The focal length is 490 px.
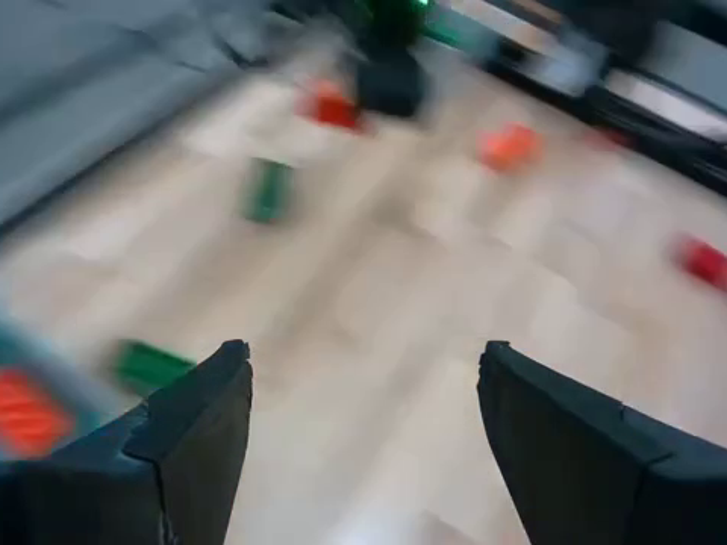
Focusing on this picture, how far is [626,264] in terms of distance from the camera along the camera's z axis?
0.563 meters

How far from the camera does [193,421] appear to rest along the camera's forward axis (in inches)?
2.65

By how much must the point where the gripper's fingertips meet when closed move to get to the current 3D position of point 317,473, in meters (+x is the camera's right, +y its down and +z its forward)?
(-0.036, 0.129, 0.251)

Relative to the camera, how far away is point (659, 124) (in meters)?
0.701

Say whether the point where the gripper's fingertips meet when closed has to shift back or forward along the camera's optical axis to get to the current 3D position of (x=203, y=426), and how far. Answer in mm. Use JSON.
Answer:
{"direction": "back", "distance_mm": 39}

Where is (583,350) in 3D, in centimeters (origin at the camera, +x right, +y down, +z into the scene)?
(20.9, 7.5, 48.4)

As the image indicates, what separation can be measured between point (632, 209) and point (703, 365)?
7.89 inches

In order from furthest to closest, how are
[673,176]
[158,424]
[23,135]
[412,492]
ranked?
[23,135]
[673,176]
[412,492]
[158,424]

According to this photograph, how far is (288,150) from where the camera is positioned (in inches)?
21.11

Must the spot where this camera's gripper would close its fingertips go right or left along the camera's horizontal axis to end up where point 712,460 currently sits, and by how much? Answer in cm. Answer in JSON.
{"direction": "right", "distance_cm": 4.1}

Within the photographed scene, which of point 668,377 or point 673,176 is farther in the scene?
point 673,176

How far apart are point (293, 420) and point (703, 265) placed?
485 mm

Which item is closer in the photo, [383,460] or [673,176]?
[383,460]

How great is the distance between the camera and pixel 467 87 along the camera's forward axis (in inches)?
26.85

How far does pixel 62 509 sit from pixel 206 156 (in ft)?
1.659

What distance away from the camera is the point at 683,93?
86.0cm

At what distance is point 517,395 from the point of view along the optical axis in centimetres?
8.8

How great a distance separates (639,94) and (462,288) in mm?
486

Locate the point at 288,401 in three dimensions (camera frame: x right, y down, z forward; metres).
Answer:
(-0.060, 0.103, 0.385)

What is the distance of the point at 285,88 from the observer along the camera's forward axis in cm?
59.4

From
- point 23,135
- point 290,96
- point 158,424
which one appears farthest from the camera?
point 23,135

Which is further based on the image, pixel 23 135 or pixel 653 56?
pixel 23 135

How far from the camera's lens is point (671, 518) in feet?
0.186

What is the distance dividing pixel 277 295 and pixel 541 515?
369 mm

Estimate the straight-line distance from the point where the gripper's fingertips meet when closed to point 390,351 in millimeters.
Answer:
326

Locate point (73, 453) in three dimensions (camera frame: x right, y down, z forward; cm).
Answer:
(-3.6, 2.3, 5.8)
